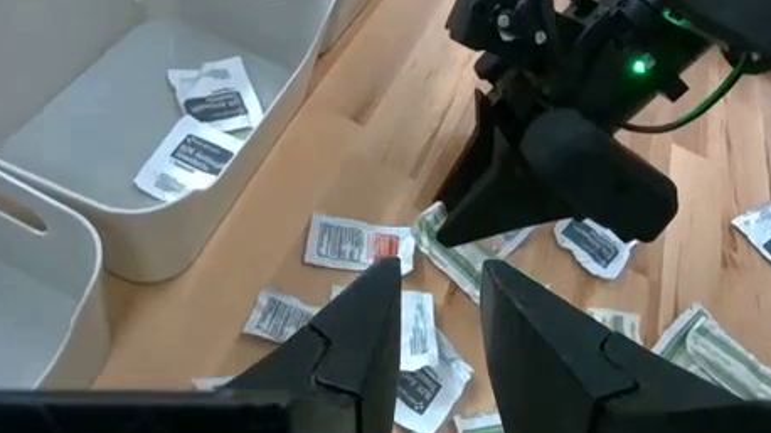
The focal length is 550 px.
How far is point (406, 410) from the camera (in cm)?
26.6
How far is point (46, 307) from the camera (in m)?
0.25
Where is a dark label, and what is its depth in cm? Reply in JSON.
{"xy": [418, 384], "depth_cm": 27.5}
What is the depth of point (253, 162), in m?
0.31
